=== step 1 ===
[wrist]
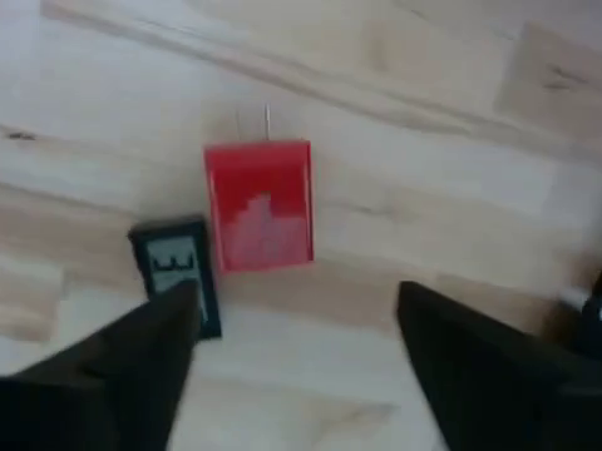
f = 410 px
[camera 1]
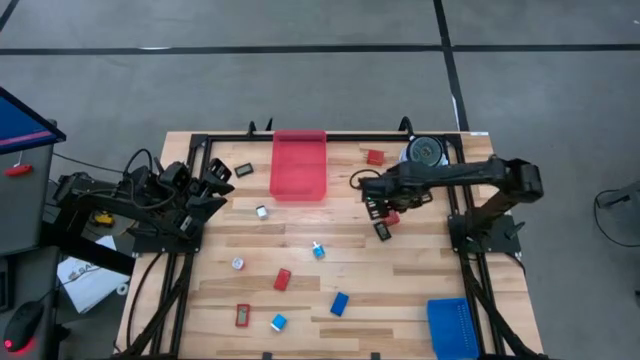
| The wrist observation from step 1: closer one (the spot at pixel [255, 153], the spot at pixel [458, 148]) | the spot at pixel [255, 153] |
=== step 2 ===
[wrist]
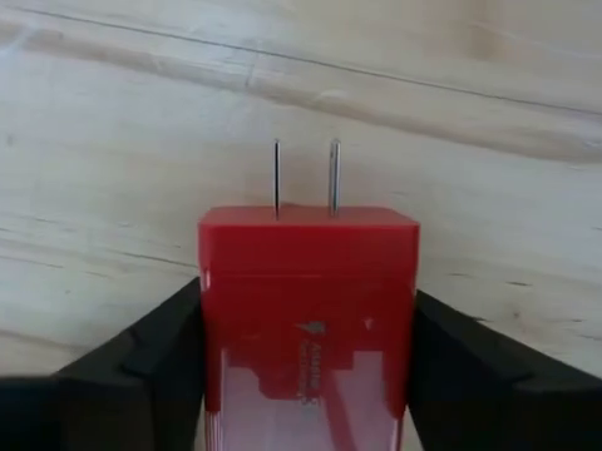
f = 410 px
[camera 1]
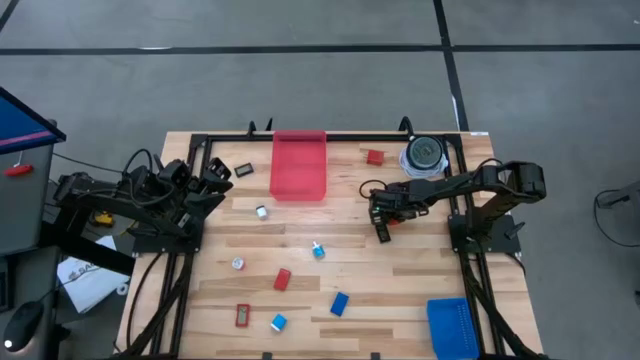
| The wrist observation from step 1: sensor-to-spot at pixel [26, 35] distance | 163 mm |
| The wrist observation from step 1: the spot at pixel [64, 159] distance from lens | 179 mm |
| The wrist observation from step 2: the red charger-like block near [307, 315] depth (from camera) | 84 mm |
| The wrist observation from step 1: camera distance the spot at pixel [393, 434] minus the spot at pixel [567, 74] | 38 mm |
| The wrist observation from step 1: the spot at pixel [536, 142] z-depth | 232 mm |
